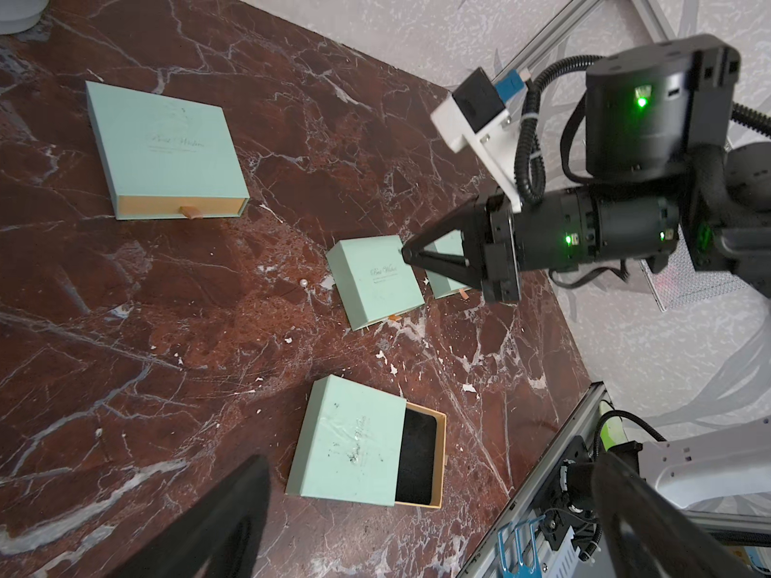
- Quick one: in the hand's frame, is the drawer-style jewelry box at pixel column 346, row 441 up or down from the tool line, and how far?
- 15.7 centimetres down
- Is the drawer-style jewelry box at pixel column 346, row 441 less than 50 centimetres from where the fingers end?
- Yes
